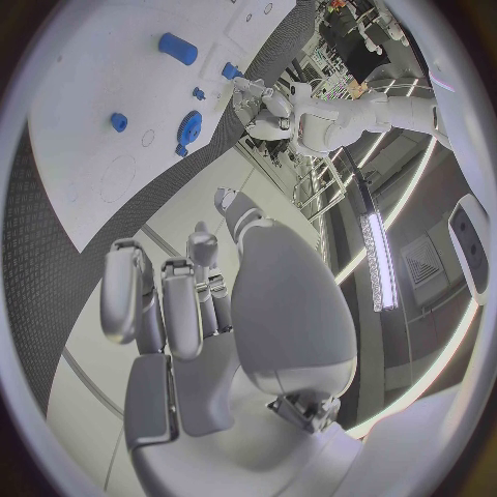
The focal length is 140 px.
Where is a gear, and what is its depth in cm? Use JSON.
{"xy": [189, 125], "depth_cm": 21.4}
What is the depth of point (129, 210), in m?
0.223
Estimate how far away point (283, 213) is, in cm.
134.5
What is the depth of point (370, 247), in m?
0.501
